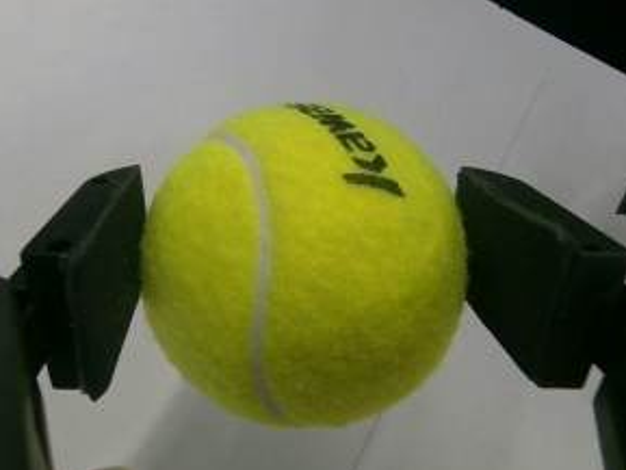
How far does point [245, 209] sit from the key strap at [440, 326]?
I can't spot any key strap.
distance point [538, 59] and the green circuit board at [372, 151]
This photo doesn't show any green circuit board.
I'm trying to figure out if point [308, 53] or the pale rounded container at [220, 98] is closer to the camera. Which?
No pale rounded container in view, so I can't say.
